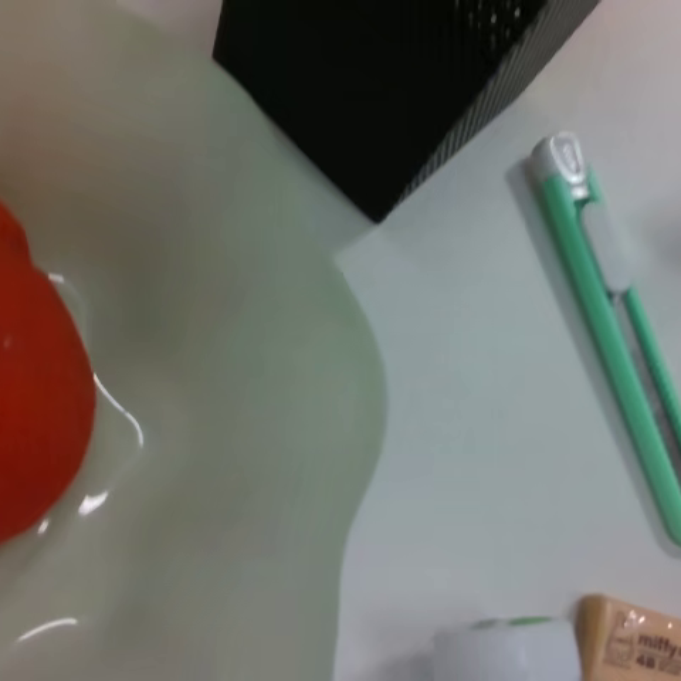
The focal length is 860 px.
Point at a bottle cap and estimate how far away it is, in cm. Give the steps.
Position in the image: (500, 650)
Opposite edges: (432, 649), (576, 649)
Apparent size = 576 - 432 = 144 px
Real size ≈ 3.3 cm
Depth = focal length × real size / apparent size = 860 × 3.3 / 144 = 19.7 cm
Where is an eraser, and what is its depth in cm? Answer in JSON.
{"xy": [641, 641], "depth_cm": 22.9}
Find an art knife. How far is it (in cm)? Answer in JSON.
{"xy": [627, 341], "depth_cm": 26.4}
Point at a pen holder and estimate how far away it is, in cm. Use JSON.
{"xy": [386, 85], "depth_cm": 21.0}
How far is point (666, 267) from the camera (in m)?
0.278
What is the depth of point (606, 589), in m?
0.242
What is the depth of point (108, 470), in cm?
21.7
